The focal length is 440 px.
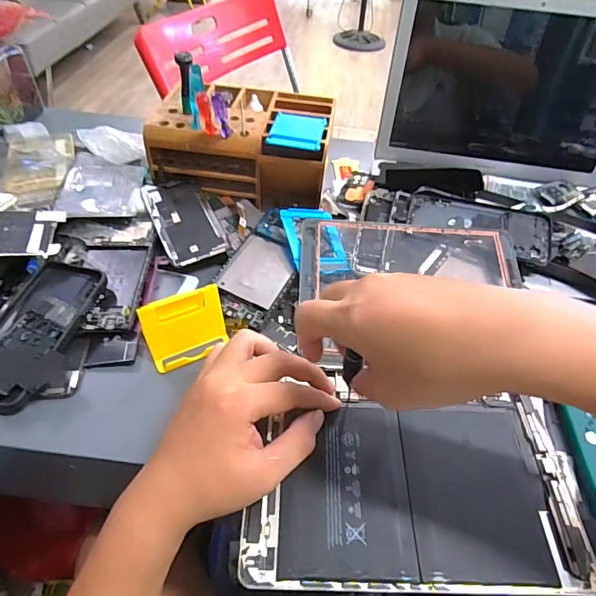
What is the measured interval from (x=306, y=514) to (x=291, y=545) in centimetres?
2.2

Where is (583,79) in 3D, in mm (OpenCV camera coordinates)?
(1254, -962, 1887)

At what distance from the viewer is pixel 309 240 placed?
0.47 m

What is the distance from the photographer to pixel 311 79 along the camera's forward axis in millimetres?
2650

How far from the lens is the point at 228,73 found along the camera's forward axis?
40.14 inches

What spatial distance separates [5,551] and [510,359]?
3.098 feet

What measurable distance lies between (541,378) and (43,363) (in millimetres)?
370

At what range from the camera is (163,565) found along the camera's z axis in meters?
0.29

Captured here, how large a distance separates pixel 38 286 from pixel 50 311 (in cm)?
4.2

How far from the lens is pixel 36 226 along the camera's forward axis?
44.7 cm

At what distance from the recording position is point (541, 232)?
19.60 inches

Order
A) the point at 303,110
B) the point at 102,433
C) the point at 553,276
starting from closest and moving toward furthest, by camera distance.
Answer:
1. the point at 102,433
2. the point at 553,276
3. the point at 303,110

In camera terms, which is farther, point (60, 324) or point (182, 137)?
point (182, 137)

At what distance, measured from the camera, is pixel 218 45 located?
0.97 metres

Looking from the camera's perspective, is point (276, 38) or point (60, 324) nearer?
point (60, 324)

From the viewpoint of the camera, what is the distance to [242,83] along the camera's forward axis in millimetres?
1044

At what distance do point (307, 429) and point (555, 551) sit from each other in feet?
0.62

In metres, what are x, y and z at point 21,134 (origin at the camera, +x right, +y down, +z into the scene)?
(-0.380, -0.225, 0.606)

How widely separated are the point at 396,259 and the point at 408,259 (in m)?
0.01

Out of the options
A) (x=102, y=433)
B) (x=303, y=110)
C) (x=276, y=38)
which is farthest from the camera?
(x=276, y=38)

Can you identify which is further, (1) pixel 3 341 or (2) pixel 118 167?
(2) pixel 118 167

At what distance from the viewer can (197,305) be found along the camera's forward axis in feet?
1.30

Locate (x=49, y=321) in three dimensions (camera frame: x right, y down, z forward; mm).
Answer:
(-225, 21, 399)
